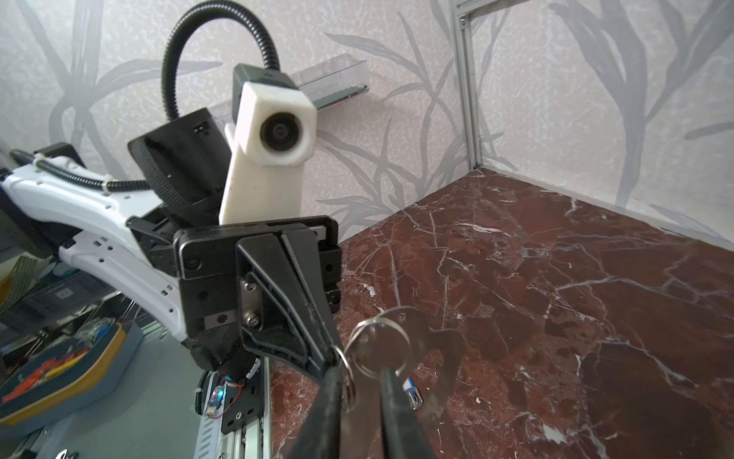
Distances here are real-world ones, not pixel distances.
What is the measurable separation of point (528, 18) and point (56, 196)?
2.616ft

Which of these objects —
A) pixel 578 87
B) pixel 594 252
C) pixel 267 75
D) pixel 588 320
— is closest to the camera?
pixel 267 75

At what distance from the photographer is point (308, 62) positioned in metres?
0.609

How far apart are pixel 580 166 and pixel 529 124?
0.145 meters

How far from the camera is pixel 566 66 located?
49.8 centimetres

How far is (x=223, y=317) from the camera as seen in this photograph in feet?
0.534

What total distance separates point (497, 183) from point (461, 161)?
185 millimetres

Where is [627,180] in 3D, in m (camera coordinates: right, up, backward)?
(0.508, 0.090, -0.485)

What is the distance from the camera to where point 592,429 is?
0.914ft

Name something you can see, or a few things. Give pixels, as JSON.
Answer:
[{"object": "keyring", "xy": [382, 348]}, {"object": "blue tag", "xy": [411, 391]}]

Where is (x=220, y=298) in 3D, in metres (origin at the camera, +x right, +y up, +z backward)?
(-0.084, -0.039, -0.159)

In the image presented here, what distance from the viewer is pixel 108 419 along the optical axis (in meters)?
0.528

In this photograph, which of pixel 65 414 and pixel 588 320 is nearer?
pixel 588 320

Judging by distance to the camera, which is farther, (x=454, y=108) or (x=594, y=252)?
(x=454, y=108)

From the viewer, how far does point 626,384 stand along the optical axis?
0.296m

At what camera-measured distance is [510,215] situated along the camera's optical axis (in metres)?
0.578

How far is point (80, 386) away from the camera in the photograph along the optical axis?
54.7 centimetres

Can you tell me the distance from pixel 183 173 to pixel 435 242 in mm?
516
